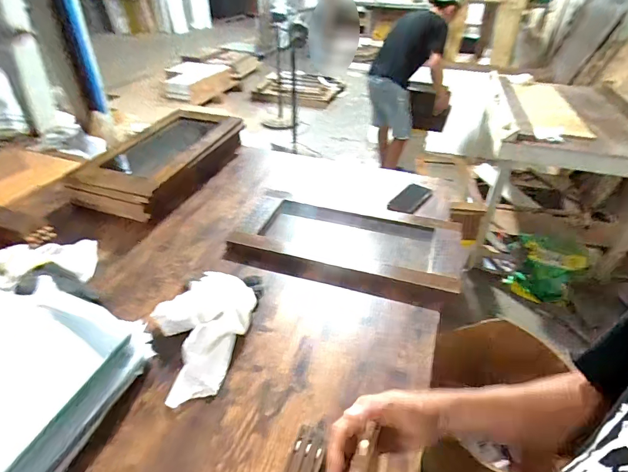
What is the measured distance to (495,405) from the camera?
0.399 m

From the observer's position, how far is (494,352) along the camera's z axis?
1.348 meters

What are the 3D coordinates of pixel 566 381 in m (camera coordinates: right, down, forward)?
(0.276, 0.159, 0.409)

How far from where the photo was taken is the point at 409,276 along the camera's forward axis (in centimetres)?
85.0

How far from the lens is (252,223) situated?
1019 mm

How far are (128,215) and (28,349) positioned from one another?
524mm

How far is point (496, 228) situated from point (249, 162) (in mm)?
1899

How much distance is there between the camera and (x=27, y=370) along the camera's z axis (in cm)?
57.7

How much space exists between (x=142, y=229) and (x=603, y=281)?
2.397 metres

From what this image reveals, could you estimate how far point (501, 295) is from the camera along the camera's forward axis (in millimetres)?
2146

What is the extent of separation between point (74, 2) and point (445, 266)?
2.543m

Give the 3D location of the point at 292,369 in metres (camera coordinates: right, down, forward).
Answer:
(-0.039, 0.244, 0.684)

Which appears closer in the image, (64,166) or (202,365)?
(202,365)

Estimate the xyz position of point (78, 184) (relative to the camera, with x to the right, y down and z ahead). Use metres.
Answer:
(-0.661, -0.144, 1.048)

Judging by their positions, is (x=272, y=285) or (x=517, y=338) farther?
(x=517, y=338)

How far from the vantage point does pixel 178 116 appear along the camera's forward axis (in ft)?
4.579

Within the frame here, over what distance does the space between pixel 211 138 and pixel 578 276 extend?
214.3cm

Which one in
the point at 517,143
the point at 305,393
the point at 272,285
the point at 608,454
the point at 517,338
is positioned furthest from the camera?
the point at 517,143

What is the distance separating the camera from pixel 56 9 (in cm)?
216.2

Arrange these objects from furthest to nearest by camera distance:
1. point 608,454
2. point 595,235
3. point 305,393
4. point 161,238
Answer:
point 595,235 > point 161,238 > point 305,393 > point 608,454

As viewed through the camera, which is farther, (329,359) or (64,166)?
(64,166)

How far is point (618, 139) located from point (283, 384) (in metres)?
2.602

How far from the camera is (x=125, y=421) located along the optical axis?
606 mm
